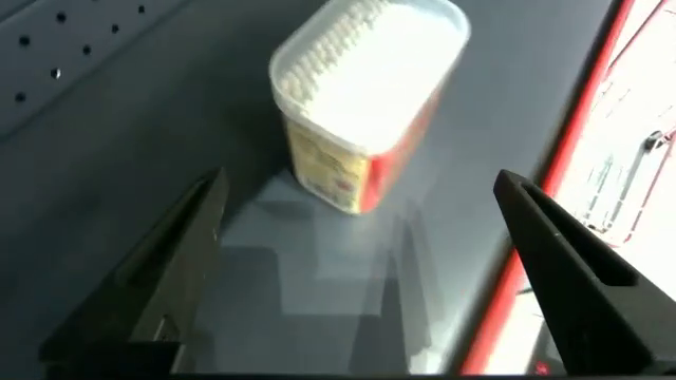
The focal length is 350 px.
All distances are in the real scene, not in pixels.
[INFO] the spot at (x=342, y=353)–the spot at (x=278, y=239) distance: 0.071 m
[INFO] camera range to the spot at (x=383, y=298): 0.184 m
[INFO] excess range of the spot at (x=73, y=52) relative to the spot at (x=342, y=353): 0.076 m
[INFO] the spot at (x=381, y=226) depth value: 0.200 m
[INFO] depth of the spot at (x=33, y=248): 0.209 m
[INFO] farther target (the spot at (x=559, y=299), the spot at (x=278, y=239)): The spot at (x=278, y=239)
